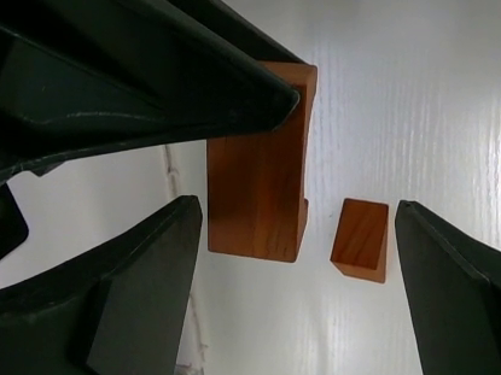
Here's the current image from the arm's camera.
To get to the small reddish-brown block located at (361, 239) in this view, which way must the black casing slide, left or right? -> Right
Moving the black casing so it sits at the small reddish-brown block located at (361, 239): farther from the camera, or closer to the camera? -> Farther
